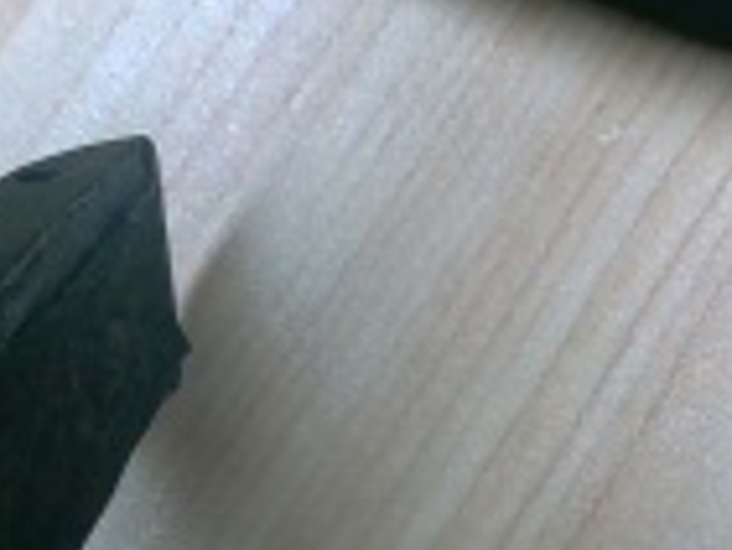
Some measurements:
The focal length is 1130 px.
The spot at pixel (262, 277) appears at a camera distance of 10.8 cm.
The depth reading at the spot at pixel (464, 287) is 10.5 cm.
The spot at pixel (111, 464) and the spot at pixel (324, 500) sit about 2.3 cm from each other.
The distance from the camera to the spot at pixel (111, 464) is 8.7 cm.
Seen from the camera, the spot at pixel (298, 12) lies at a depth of 11.2 cm.
